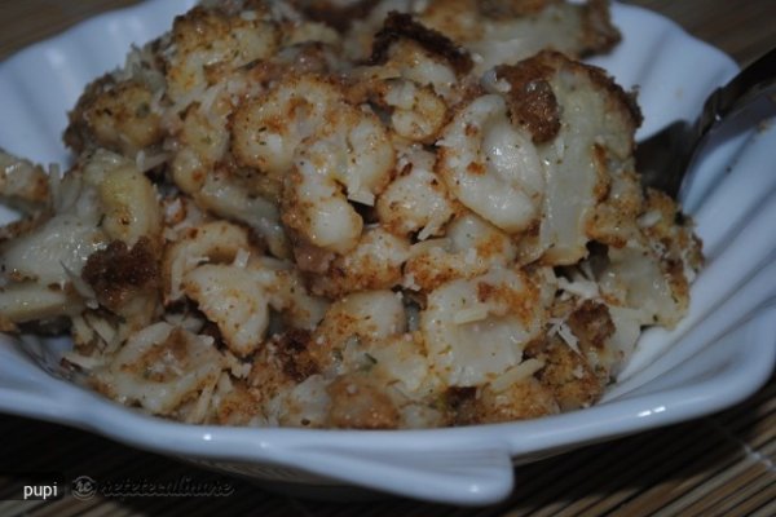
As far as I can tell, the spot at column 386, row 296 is 34.3cm from the camera.
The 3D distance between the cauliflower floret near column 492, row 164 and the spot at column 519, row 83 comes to 2.7cm.
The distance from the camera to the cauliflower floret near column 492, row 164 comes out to 34.5cm.
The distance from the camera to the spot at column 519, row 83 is 36.1cm.
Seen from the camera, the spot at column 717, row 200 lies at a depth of 39.6cm.
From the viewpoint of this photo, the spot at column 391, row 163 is 34.3cm away.
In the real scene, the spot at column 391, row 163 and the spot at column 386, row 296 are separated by 2.9cm, point to point.
